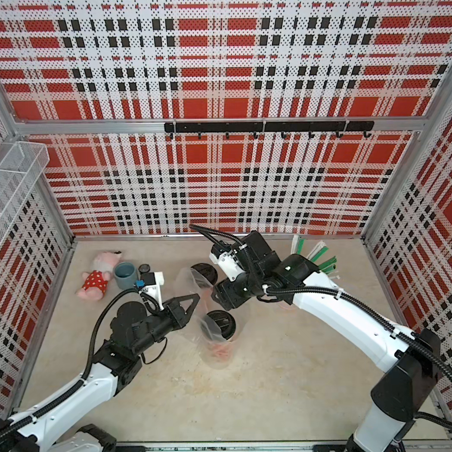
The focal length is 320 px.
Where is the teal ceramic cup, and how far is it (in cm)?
(124, 270), 105.7 cm
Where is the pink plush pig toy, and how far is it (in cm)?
(94, 286), 100.9 cm
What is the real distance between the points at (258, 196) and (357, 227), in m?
0.424
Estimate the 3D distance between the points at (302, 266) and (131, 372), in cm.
38.2
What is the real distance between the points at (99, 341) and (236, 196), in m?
0.734
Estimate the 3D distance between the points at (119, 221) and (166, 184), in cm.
26.9
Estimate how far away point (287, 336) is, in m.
0.964
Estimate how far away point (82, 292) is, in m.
1.018
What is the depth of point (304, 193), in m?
1.147
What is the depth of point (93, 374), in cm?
56.6
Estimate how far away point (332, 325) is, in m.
0.522
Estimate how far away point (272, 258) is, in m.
0.613
